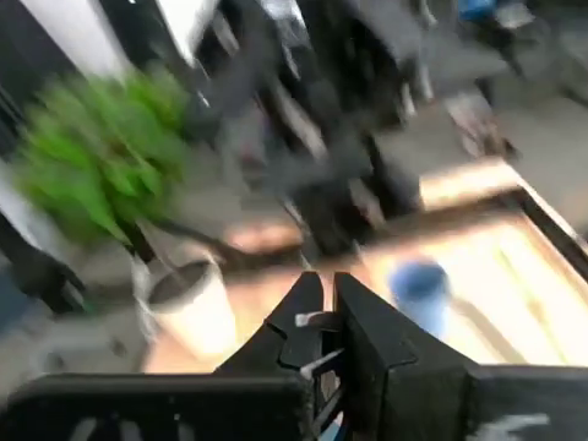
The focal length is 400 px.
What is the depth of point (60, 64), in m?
2.813
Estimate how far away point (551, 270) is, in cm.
62.0
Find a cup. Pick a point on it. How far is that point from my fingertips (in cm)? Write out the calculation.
Where the fingertips would meet: pixel (326, 289), depth ≈ 10.9 cm
Cup: pixel (420, 282), depth ≈ 56.0 cm
Forward = object depth - fingertip depth = 56.0 - 10.9 = 45.1 cm
Right of the fingertips ≈ 17.7 cm
Down from the fingertips ≈ 6.7 cm
Total distance = sqrt(forward^2 + right^2 + down^2) = sqrt(45.1^2 + 17.7^2 + 6.7^2) = 48.9 cm
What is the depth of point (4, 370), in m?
2.146
